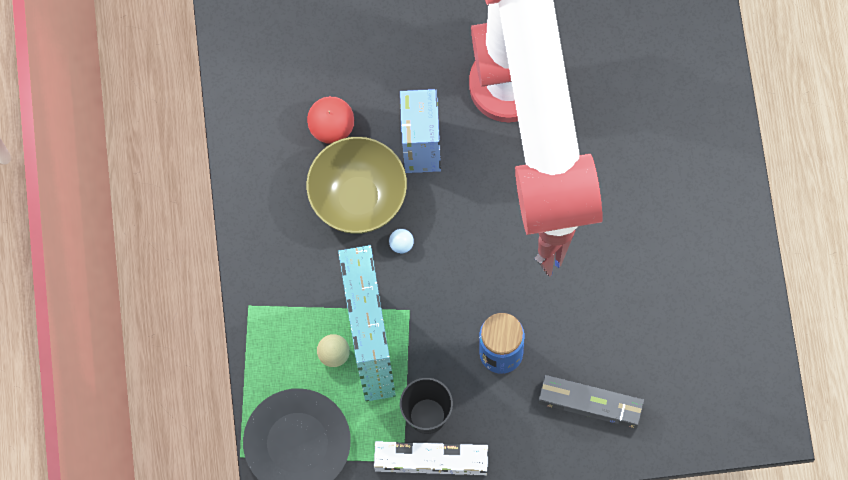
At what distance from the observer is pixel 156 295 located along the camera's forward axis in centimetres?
492.5

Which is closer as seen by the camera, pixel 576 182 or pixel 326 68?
pixel 576 182

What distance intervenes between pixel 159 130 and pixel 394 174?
958 millimetres

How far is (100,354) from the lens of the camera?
14.837 ft

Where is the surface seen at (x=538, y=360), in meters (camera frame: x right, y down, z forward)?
(0.199, 0.209, 4.151)

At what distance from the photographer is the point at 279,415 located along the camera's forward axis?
4.126 metres

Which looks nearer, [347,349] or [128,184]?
[347,349]

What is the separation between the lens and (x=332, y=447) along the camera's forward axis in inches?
161.67

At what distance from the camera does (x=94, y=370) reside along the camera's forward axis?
4411mm

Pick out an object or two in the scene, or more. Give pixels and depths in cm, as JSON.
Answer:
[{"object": "bowl", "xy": [356, 185], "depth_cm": 424.3}, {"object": "cup", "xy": [426, 405], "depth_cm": 413.0}]

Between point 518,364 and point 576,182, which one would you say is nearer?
point 576,182

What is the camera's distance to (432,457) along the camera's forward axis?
4.066 m

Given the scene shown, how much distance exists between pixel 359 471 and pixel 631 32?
3.068 feet

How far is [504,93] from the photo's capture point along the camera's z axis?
421.0cm

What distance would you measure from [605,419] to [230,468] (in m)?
1.012

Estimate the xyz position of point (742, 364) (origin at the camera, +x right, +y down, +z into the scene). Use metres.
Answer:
(0.551, 0.216, 4.141)

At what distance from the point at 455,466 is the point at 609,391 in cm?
29.5

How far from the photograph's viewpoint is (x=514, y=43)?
11.776 feet
